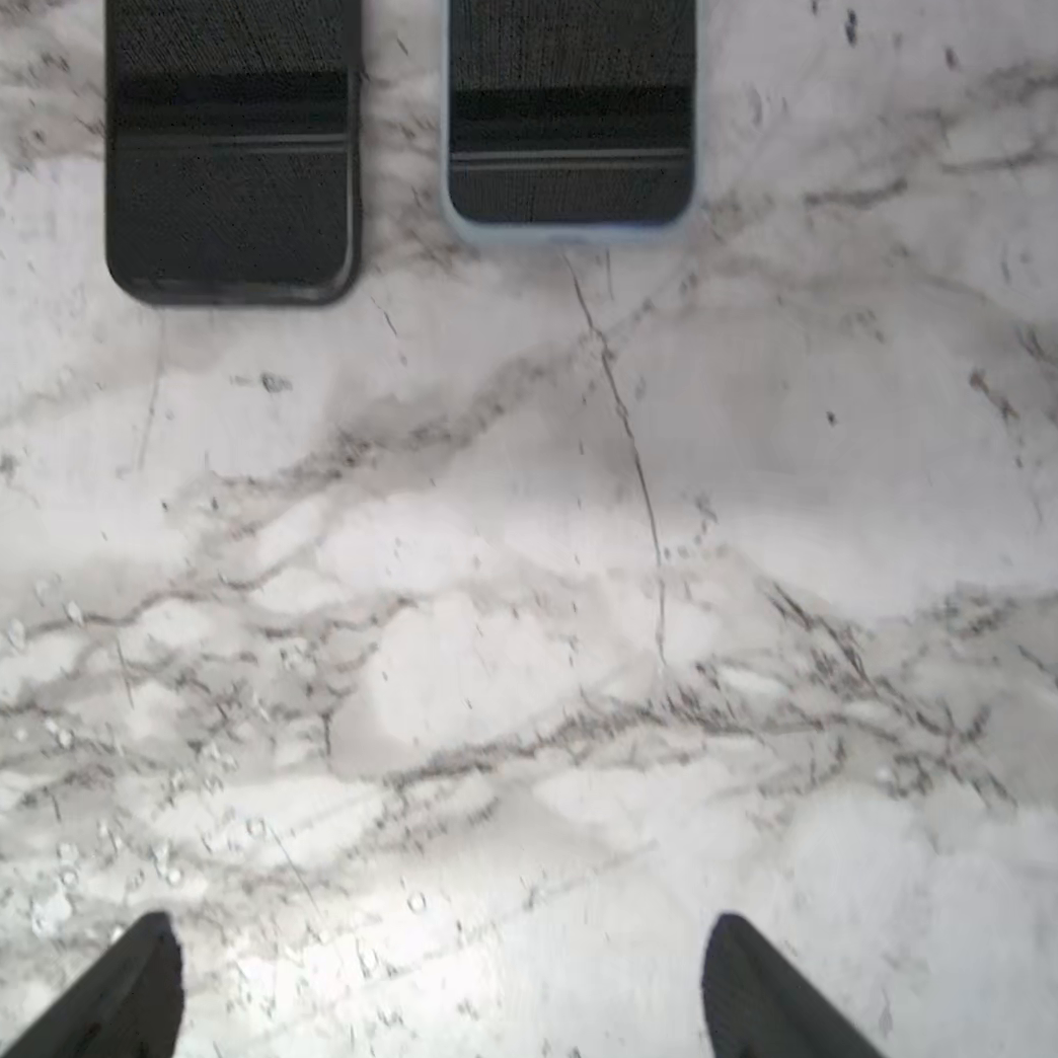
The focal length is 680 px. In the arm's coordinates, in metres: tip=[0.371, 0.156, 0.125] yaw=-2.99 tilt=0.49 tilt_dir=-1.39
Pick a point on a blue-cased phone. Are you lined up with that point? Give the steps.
Blue-cased phone: at (572, 111)
Going straight down, the gripper lands at: (444, 755)
Offset right in the image ≈ 0.038 m
Offset up in the image ≈ 0.173 m
Image right, in the arm's axes = (cos(yaw), sin(yaw)) = (cos(-2.99), sin(-2.99)) = (-0.989, -0.151)
Image up, in the arm's axes = (-sin(yaw), cos(yaw)) = (0.151, -0.989)
Move = offset right × image right + offset up × image up = 0.038 × (-0.989, -0.151) + 0.173 × (0.151, -0.989) = (-0.011, -0.177) m
New position = tip + move = (0.371, 0.156) + (-0.011, -0.177) = (0.360, -0.021) m
Length of the move = √((-0.011)² + (-0.177)²) = 0.177 m
Lined up (within 0.02 m)? 0.177 ≥ 0.02, so no
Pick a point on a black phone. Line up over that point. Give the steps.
Black phone: at (232, 142)
Going straight down, the gripper lands at: (444, 755)
Offset right in the image ≈ -0.058 m
Offset up in the image ≈ 0.168 m
Image right, in the arm's axes = (cos(yaw), sin(yaw)) = (cos(-2.99), sin(-2.99)) = (-0.989, -0.151)
Image up, in the arm's axes = (-sin(yaw), cos(yaw)) = (0.151, -0.989)
Move = offset right × image right + offset up × image up = -0.058 × (-0.989, -0.151) + 0.168 × (0.151, -0.989) = (0.083, -0.157) m
New position = tip + move = (0.371, 0.156) + (0.083, -0.157) = (0.454, -0.001) m
Length of the move = √(0.083² + (-0.157)²) = 0.178 m
Lined up to begin with (within 0.02 m)? 0.178 ≥ 0.02, so no
